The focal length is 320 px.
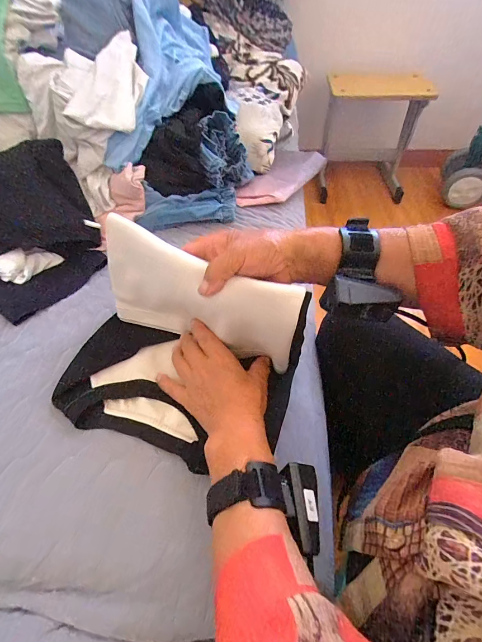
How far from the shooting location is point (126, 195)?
553mm

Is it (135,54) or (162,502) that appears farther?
(135,54)

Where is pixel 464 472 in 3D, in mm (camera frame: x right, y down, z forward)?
(129, 87, 186)

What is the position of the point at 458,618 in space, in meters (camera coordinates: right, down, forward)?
(0.107, 0.147, 0.160)

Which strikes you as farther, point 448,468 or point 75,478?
point 75,478

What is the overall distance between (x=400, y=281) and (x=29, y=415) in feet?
1.356

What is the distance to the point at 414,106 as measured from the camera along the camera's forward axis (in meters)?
1.183

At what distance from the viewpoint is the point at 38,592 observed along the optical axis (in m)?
0.290

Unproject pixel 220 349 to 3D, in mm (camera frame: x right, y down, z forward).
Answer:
(-23, 31, 358)

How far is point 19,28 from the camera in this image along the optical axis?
48.5 cm

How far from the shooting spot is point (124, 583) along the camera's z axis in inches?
11.23

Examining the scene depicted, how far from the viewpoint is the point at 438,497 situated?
0.191 m

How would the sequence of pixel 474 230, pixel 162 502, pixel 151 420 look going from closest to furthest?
1. pixel 474 230
2. pixel 162 502
3. pixel 151 420

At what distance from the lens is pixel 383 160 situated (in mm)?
1498

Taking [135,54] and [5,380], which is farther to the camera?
[135,54]

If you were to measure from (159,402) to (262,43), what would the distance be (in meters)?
1.048

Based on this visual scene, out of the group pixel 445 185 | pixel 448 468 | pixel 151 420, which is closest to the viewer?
pixel 448 468

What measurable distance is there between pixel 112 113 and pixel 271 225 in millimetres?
320

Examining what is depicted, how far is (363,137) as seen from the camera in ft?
4.316

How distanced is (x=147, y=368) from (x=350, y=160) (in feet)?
4.724

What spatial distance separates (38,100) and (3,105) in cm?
6.2

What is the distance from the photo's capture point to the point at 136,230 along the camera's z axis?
35.5cm

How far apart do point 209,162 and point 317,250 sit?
370 mm
